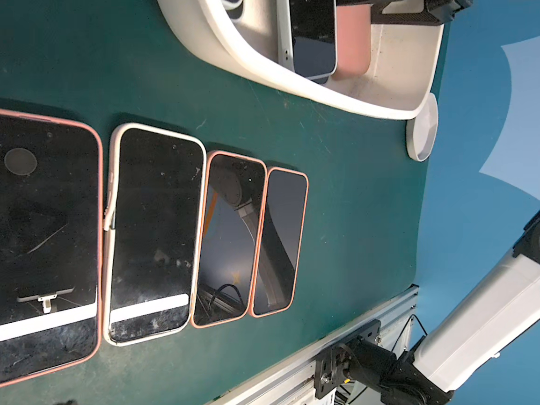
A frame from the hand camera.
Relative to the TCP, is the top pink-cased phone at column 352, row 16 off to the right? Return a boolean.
True

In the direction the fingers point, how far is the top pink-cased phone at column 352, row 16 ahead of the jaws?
The remaining forward travel before the fingers are even with the top pink-cased phone at column 352, row 16 is 362mm.

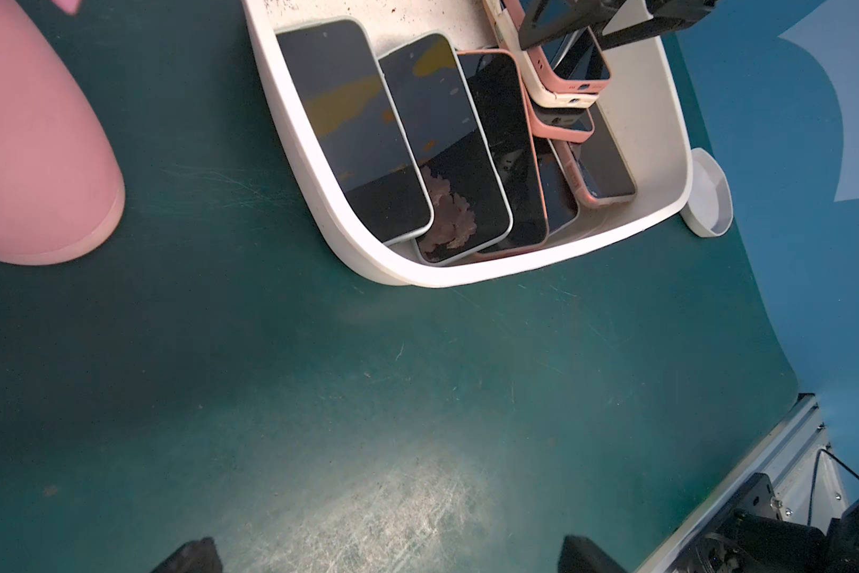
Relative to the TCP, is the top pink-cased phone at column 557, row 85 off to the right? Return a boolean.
True

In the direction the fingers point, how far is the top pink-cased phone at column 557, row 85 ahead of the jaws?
The remaining forward travel before the fingers are even with the top pink-cased phone at column 557, row 85 is 265mm.

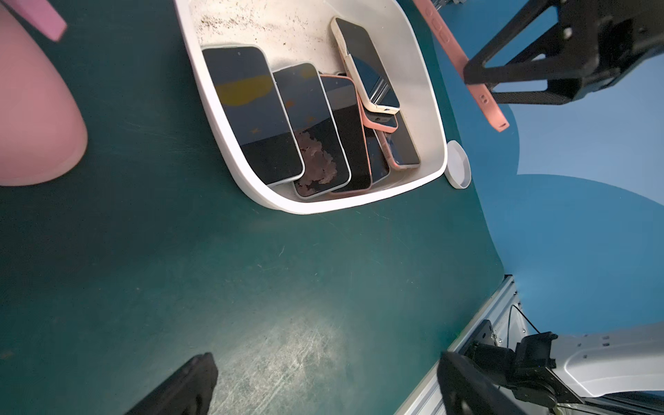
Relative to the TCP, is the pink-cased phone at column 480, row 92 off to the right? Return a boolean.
True

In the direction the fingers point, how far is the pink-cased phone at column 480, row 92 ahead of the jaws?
The remaining forward travel before the fingers are even with the pink-cased phone at column 480, row 92 is 156mm.

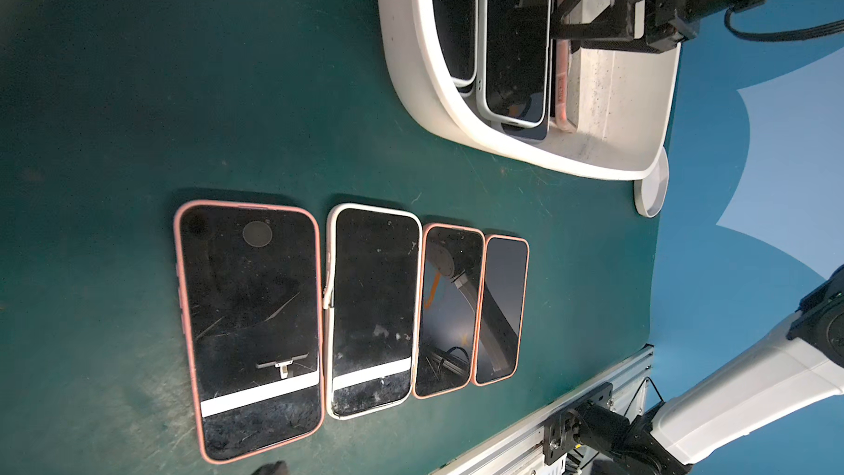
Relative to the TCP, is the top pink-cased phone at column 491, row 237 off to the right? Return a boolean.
True

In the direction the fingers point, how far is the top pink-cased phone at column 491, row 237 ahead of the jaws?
The remaining forward travel before the fingers are even with the top pink-cased phone at column 491, row 237 is 238mm.

